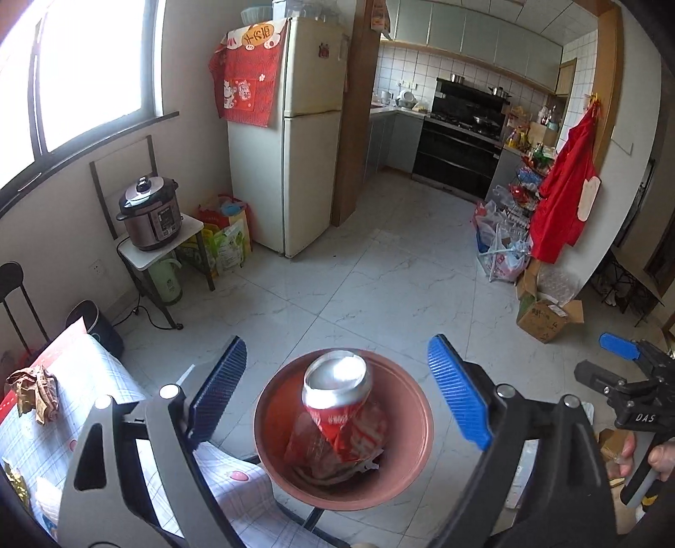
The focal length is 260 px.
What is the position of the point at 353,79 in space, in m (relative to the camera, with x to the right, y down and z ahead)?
(0.094, -1.137, 1.243)

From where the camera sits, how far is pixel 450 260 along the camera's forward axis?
1.81 metres

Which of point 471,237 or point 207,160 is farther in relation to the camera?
point 471,237

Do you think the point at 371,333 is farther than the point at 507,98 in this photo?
No

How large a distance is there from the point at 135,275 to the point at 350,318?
1.24 metres

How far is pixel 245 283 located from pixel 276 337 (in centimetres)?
41.1

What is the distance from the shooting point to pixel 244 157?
4.262ft

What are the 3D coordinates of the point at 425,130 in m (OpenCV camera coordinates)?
(0.957, -1.538, 2.451)

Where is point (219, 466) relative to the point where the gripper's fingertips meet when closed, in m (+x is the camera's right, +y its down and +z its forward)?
(-0.154, 0.222, 0.110)

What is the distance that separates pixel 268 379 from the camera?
3.420ft

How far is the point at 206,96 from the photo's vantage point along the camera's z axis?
1.10 meters

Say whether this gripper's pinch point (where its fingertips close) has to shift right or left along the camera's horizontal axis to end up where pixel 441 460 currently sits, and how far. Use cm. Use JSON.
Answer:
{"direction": "right", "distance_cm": 43.3}

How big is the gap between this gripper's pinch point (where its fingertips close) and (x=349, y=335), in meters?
1.17

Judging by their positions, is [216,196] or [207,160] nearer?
[207,160]

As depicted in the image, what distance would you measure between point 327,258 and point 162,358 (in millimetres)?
1154

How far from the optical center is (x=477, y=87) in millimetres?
2216

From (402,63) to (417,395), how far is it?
359.6 centimetres

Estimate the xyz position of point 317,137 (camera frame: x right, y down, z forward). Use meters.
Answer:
(-0.110, -0.716, 1.274)

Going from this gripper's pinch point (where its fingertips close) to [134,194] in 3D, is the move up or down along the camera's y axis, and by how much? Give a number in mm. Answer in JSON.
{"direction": "up", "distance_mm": 340}

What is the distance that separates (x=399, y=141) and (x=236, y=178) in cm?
204.5

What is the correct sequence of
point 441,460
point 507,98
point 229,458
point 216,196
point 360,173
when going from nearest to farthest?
point 229,458 → point 441,460 → point 216,196 → point 360,173 → point 507,98

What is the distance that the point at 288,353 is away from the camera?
3.783ft

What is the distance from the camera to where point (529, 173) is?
5.529 ft

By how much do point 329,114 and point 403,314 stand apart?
1191mm

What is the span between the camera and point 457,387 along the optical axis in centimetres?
8.8

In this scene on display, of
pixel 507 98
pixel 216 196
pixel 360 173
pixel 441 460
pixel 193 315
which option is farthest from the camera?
pixel 507 98

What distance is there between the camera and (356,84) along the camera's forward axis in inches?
50.72
